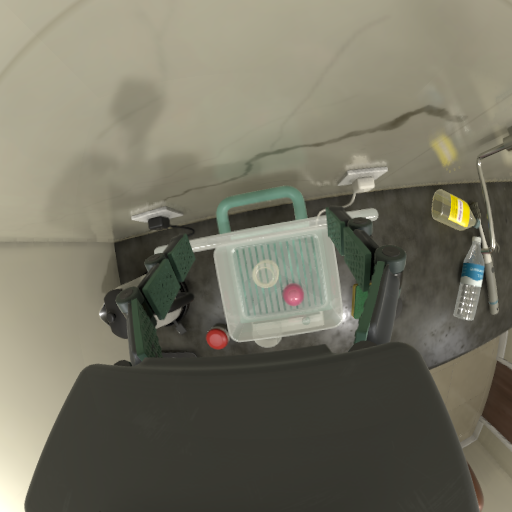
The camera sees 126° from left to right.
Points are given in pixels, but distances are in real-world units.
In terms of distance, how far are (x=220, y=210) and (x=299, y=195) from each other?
8.1 cm

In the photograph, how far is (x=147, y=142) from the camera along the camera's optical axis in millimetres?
176

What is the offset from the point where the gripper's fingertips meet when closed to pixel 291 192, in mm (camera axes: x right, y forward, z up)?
(35, 53, 51)

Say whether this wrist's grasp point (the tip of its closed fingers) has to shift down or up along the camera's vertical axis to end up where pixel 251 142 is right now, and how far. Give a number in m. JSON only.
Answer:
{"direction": "up", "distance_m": 0.107}

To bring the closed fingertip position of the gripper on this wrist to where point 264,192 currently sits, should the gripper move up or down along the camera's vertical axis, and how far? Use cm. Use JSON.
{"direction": "up", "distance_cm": 5.2}

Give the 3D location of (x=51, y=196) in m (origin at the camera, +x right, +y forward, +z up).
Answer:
(-0.255, 0.205, 0.074)

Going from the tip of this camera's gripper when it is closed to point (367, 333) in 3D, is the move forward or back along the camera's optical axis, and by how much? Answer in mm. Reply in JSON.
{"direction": "back", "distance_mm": 102}

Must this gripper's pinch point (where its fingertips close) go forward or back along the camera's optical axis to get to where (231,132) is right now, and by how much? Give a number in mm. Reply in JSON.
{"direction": "forward", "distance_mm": 25}

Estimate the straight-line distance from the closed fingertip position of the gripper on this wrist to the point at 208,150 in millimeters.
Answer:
123

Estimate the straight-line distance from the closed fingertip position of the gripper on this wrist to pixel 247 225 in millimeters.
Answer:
468

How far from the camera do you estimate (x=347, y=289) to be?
60.9 cm

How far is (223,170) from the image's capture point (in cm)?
29.3

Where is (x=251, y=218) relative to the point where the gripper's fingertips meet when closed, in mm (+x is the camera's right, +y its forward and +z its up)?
(-13, 460, 91)

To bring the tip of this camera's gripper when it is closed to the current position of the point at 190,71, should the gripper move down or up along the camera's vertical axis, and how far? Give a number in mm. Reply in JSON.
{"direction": "up", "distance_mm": 98}

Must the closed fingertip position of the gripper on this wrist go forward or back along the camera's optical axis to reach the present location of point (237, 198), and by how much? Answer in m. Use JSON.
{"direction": "forward", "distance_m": 0.059}

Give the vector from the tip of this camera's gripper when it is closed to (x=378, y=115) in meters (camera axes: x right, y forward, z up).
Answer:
(0.121, 0.010, 0.128)

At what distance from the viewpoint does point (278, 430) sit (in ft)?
0.104

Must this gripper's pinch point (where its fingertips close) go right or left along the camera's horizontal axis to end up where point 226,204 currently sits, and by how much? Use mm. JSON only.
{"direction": "left", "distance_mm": 30}
